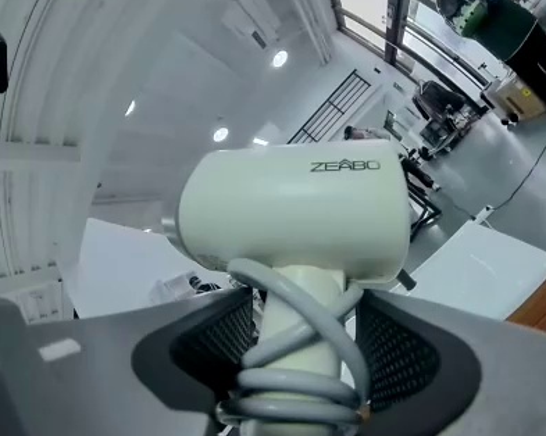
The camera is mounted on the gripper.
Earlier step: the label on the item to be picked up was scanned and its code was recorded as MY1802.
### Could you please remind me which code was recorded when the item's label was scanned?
The recorded code was MY1802.

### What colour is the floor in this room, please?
The floor is grey.

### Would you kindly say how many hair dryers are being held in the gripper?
There is one hair dryer in the gripper.

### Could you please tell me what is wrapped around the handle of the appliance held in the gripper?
A thick cord

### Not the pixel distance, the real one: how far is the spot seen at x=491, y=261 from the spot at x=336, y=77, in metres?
Approximately 7.13 m.

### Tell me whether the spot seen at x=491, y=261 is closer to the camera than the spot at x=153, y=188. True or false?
True.

